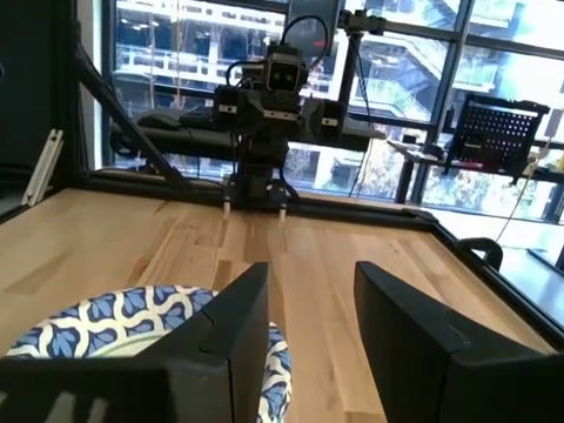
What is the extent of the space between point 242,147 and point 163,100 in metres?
2.912

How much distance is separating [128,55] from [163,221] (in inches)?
122.78

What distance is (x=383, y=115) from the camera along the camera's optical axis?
11.924ft

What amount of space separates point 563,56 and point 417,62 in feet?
4.491

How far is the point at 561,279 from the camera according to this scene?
9.016 feet

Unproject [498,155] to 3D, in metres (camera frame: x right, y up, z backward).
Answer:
(1.249, 0.322, -2.191)

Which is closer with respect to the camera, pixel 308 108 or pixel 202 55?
pixel 308 108

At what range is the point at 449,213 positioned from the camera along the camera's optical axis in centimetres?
380.4

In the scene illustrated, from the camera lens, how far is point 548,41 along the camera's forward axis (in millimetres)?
3484

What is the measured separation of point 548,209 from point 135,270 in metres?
4.303

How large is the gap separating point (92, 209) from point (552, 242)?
3.961 meters

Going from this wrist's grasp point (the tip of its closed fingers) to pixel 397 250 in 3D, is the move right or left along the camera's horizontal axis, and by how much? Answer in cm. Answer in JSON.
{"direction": "right", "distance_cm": 18.7}

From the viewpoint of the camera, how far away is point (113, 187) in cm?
71.6

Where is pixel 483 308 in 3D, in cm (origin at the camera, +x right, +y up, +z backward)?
(26.9, -12.9, -50.8)

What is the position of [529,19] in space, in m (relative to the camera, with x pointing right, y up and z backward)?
(2.238, 1.740, -3.424)

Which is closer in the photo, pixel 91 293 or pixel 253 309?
pixel 253 309

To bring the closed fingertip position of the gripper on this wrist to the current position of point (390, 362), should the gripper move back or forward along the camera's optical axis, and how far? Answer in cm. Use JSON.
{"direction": "back", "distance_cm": 3.0}

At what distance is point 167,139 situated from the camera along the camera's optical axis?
103.5cm

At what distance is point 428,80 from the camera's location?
3554mm

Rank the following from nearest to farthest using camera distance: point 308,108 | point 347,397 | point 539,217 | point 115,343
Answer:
1. point 115,343
2. point 347,397
3. point 308,108
4. point 539,217

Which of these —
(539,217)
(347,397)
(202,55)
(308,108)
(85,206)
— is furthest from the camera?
(539,217)

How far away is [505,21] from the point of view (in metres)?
3.424

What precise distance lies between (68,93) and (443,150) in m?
2.185

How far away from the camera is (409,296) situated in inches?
3.17

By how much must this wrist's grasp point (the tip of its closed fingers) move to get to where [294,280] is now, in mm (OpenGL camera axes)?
(6, -73, -399)

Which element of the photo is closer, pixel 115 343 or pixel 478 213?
pixel 115 343

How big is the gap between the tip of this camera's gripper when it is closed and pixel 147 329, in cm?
24.7
